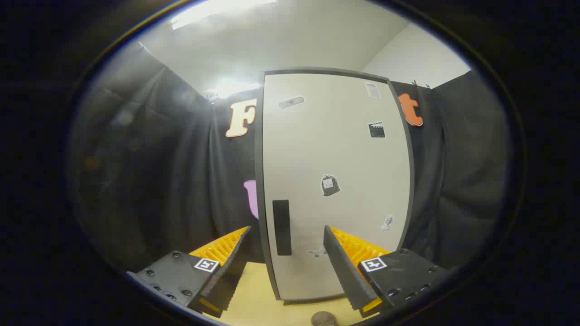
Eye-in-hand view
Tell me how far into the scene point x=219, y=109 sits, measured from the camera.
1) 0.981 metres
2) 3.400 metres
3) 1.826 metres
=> 1
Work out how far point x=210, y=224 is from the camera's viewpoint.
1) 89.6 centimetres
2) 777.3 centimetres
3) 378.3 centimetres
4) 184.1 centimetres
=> 1
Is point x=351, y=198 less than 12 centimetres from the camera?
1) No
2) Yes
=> 1
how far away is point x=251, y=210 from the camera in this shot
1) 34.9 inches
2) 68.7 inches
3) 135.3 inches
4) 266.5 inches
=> 1
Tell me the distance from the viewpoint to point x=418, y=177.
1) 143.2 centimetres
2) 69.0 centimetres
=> 2
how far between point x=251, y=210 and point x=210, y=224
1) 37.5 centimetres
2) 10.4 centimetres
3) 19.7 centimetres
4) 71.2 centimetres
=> 1
